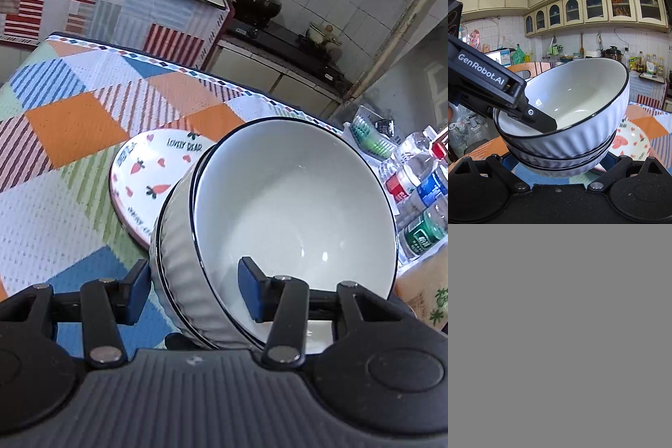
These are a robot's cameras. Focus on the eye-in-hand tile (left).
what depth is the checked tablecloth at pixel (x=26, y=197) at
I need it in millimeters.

288 mm.

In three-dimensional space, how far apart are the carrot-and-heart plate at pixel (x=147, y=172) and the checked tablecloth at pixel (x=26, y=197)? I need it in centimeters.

15.0 cm.

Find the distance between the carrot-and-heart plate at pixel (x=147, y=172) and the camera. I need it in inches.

13.9 in.

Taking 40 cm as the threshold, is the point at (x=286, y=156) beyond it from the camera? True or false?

False.

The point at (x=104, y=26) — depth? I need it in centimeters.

102.6 cm.

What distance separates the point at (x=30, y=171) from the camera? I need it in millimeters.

307 mm.

